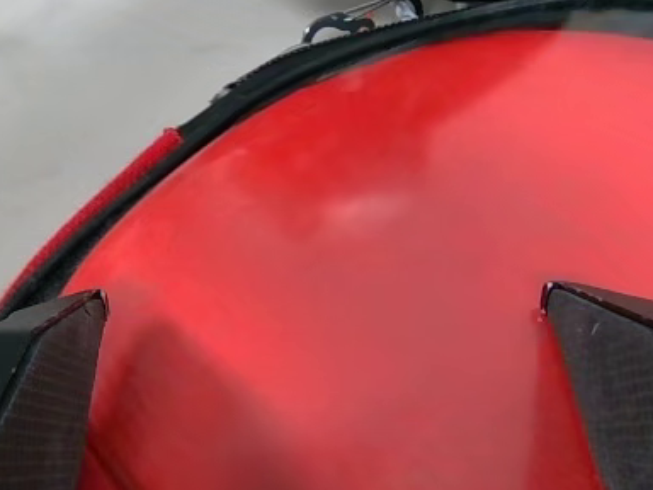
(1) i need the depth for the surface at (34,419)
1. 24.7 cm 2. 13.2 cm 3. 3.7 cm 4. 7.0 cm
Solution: 4
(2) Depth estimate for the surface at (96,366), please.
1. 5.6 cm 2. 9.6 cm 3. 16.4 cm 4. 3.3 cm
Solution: 2
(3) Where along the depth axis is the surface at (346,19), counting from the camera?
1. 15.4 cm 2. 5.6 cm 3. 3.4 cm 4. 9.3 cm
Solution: 1
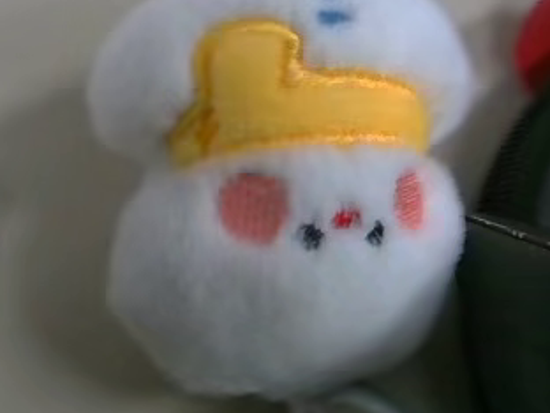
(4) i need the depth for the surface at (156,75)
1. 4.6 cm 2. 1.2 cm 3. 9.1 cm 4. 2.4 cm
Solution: 3
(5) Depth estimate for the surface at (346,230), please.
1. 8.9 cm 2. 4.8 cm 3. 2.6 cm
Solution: 1
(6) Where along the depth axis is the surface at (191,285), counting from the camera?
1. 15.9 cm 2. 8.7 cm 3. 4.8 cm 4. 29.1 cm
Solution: 2
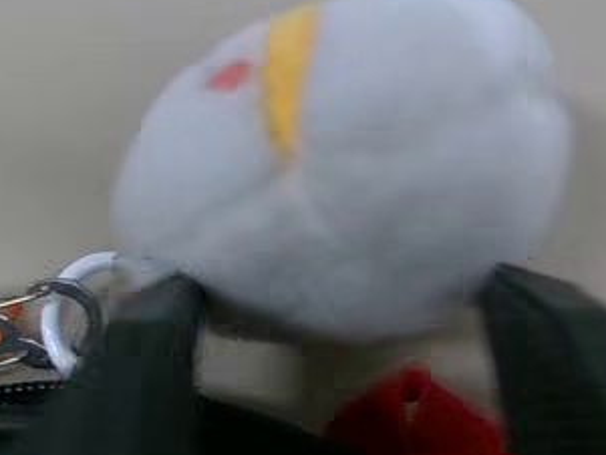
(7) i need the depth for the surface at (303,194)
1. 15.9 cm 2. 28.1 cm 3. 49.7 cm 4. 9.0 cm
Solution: 4
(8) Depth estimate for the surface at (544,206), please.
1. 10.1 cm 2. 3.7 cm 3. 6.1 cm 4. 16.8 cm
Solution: 1
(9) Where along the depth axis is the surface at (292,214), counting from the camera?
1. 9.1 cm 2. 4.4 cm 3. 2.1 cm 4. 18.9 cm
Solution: 1
